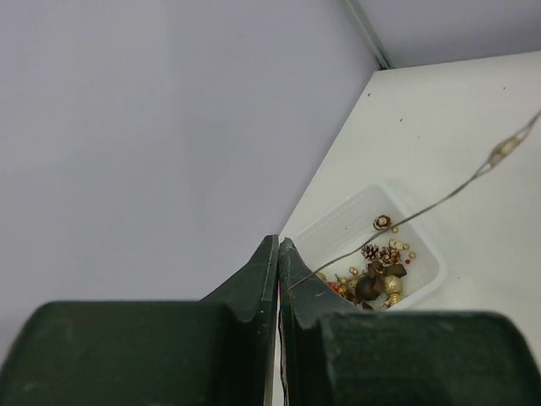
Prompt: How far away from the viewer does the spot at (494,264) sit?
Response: 546 mm.

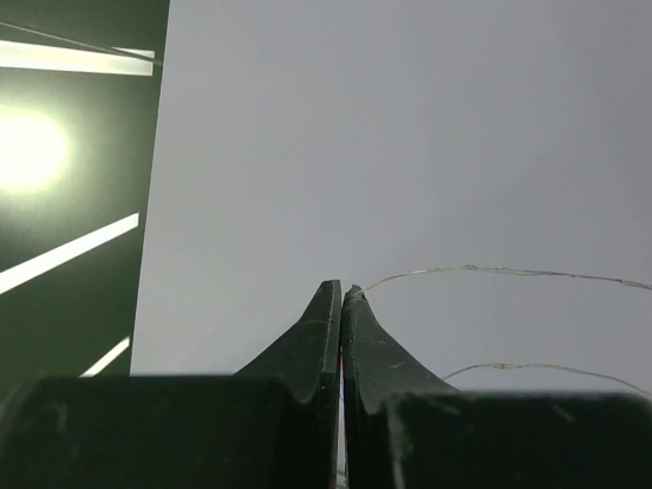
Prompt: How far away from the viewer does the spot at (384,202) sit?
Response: 616 mm.

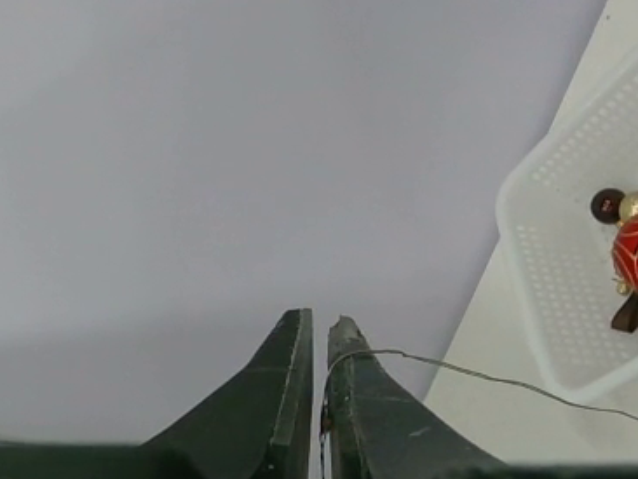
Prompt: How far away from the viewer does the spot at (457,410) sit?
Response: 858 mm.

